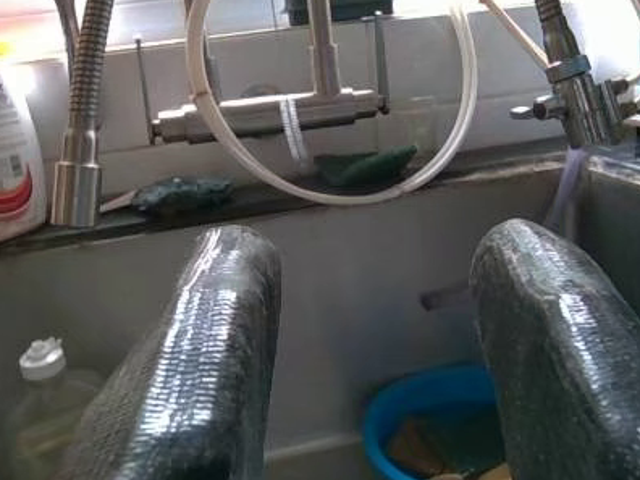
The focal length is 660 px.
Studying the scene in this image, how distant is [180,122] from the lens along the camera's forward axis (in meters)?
0.481

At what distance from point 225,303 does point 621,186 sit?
46.4 cm

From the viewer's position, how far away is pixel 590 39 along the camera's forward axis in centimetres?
55.0

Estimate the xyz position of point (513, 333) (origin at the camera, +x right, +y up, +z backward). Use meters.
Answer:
(0.025, -0.012, -0.083)

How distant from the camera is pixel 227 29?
0.526 metres

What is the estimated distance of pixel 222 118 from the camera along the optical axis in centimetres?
46.9

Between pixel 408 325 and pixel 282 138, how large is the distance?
19.0 cm

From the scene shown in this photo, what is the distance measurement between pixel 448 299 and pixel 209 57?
0.904 ft

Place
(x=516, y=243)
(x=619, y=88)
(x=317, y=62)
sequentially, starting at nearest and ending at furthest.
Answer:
(x=516, y=243), (x=619, y=88), (x=317, y=62)

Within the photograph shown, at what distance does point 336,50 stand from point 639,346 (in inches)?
18.16

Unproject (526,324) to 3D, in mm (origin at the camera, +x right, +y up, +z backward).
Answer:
(25, -10, -78)

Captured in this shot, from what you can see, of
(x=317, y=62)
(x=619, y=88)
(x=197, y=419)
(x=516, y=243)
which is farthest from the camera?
(x=317, y=62)

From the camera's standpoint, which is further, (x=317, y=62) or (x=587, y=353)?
(x=317, y=62)

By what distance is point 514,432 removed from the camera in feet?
0.283

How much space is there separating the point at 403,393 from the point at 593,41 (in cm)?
34.8

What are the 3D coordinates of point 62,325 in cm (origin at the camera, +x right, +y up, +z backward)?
(-19.5, -6.4, -48.9)

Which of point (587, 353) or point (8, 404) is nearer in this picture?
point (587, 353)

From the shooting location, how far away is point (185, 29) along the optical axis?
1.640 ft

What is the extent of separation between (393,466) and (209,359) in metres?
0.427

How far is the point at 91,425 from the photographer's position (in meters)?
0.062

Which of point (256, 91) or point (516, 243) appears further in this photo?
point (256, 91)

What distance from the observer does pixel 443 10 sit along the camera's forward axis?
53.6 centimetres

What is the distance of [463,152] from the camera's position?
56.4 cm
